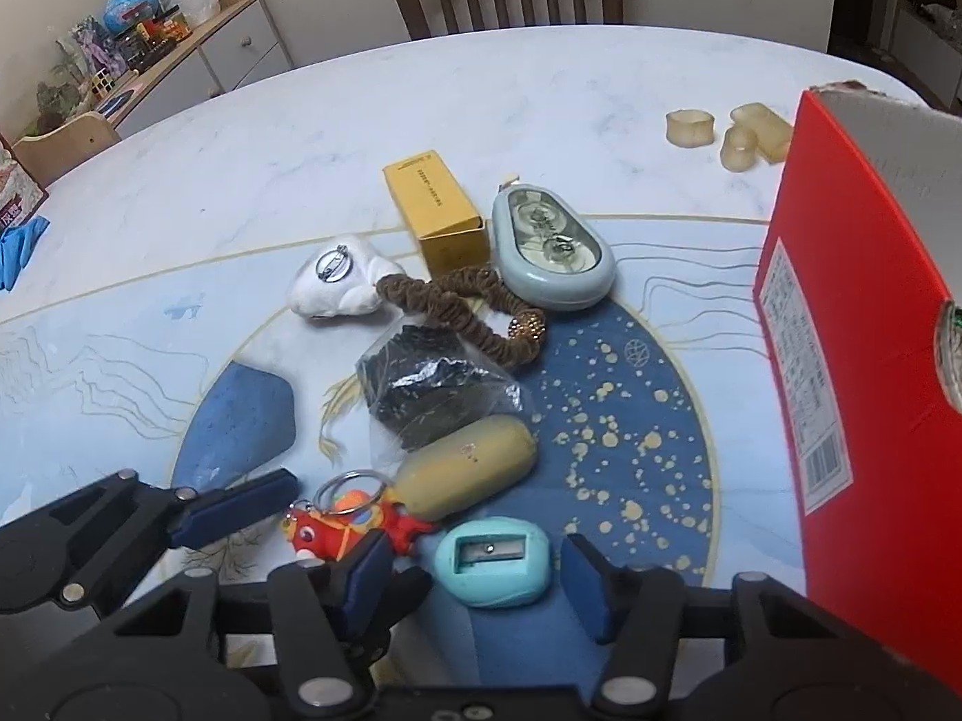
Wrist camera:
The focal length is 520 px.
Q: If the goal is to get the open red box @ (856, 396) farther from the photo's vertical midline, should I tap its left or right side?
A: left
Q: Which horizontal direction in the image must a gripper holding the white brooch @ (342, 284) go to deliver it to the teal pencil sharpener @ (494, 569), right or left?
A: right
